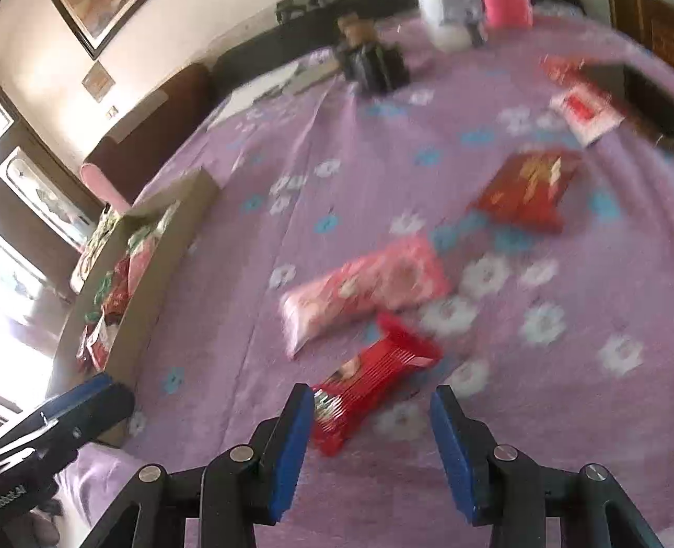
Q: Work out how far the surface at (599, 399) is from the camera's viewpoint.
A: 92 mm
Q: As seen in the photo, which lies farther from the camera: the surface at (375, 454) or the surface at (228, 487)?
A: The surface at (375, 454)
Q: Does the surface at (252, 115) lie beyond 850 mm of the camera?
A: No
